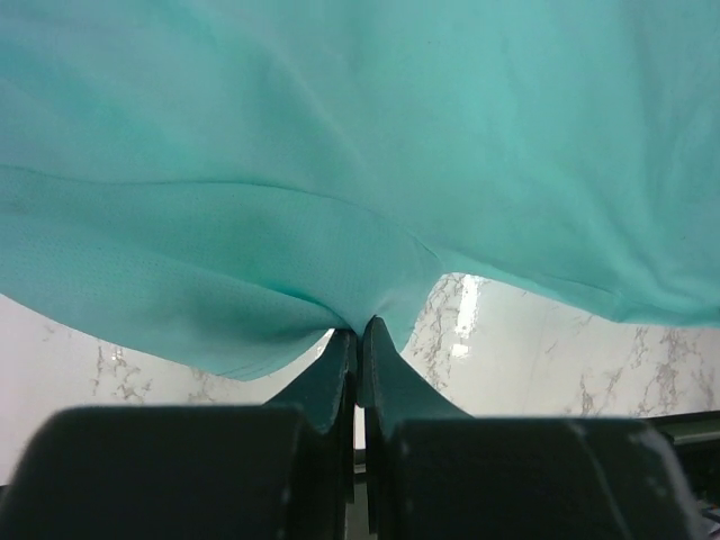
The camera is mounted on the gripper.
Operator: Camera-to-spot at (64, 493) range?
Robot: Its depth is about 3.0 cm.
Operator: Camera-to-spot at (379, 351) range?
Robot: Its depth is about 10.7 cm.
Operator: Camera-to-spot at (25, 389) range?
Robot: Its depth is about 24.3 cm.
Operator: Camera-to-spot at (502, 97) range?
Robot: Its depth is about 28.5 cm.
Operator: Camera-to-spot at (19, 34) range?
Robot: Its depth is about 19.3 cm.
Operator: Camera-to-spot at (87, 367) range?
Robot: Its depth is about 25.0 cm.
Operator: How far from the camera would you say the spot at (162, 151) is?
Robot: Depth: 21.3 cm.
